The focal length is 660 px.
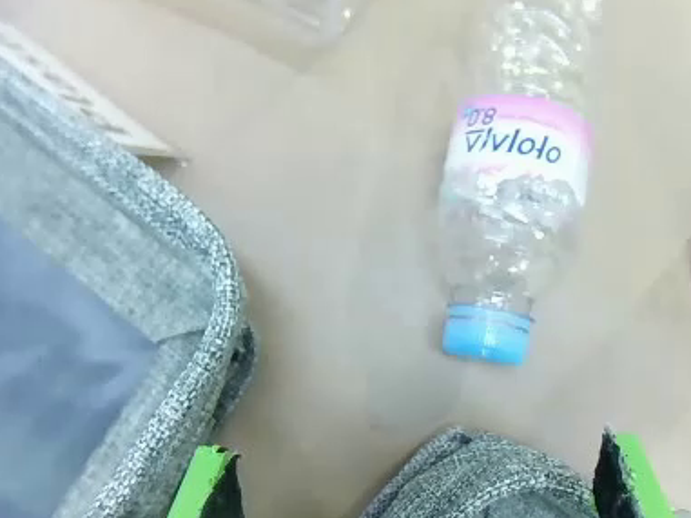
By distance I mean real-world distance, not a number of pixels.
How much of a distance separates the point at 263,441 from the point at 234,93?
0.478 ft

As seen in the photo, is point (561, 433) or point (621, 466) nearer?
point (621, 466)

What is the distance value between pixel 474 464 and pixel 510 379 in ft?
0.143

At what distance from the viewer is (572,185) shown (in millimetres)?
226

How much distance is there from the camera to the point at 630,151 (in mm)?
283

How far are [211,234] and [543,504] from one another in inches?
6.47

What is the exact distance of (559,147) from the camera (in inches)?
8.86

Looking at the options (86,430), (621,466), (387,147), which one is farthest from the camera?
(387,147)

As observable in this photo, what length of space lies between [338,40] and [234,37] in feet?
0.151

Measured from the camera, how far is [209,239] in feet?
0.561

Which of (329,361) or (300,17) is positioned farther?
(300,17)

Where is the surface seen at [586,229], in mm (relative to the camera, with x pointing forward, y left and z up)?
(276, -106, 14)

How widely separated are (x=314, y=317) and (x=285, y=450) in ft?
0.178

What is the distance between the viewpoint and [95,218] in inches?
9.65

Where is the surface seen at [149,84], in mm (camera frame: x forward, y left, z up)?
(274, 86, 76)

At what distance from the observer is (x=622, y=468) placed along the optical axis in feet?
0.410

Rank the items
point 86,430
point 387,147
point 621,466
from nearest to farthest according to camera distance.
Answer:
point 621,466, point 86,430, point 387,147

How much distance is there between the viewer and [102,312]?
0.821ft

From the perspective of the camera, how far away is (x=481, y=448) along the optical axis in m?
0.242

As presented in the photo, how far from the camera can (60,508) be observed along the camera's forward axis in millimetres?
237

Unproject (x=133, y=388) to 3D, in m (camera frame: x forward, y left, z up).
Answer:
(0.247, 0.084, -0.050)

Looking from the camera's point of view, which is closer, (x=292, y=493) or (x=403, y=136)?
(x=292, y=493)

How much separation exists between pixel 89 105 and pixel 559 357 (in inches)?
8.67
